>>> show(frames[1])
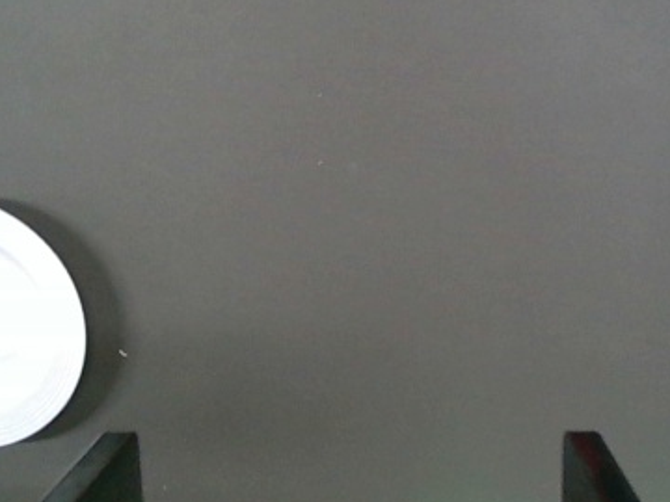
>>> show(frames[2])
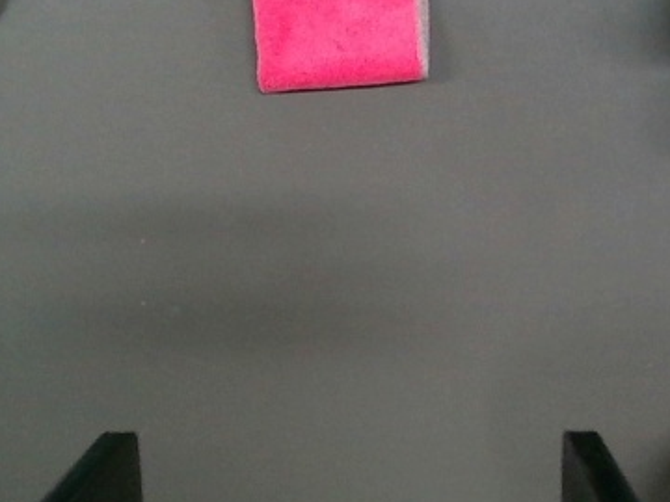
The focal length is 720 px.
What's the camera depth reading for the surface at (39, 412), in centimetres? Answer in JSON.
{"estimate_cm": 64.1}
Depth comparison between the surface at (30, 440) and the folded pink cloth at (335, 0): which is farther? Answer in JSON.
{"estimate": "surface at (30, 440)"}
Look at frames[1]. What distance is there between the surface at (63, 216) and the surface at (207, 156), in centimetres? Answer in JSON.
{"estimate_cm": 13.5}
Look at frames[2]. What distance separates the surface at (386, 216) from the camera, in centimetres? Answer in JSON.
{"estimate_cm": 55.1}
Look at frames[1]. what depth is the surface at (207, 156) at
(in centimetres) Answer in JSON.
{"estimate_cm": 58.6}
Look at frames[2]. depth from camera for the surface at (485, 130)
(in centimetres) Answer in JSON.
{"estimate_cm": 52.2}
